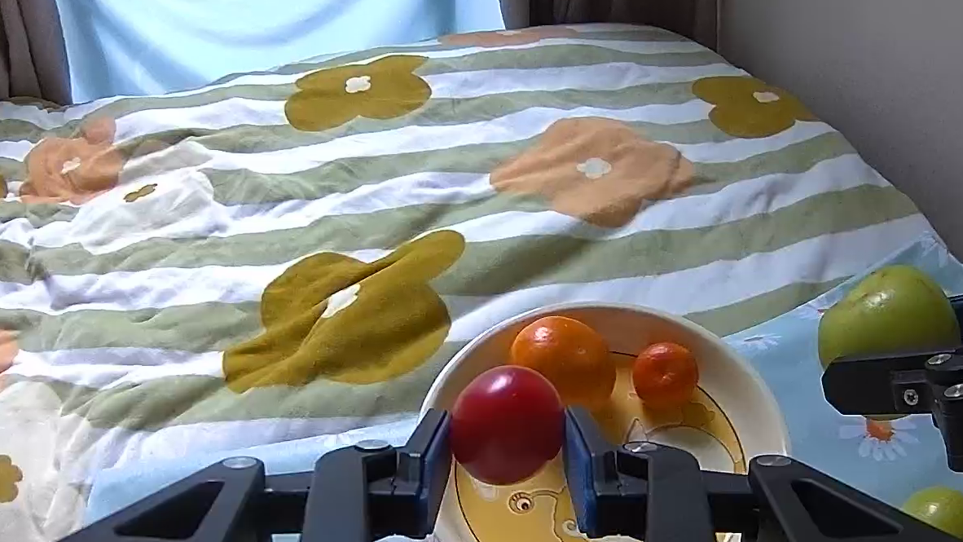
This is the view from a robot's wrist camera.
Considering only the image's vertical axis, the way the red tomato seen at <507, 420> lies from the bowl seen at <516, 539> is up.
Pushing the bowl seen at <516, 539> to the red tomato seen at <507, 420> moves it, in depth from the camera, closer
